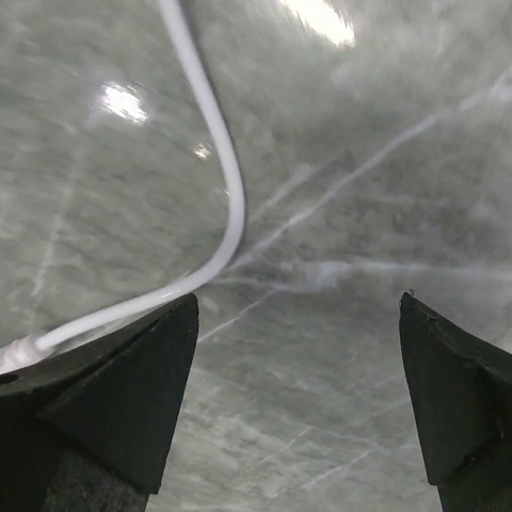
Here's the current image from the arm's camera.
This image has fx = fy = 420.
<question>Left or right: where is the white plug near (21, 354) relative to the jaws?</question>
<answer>My answer: left.</answer>
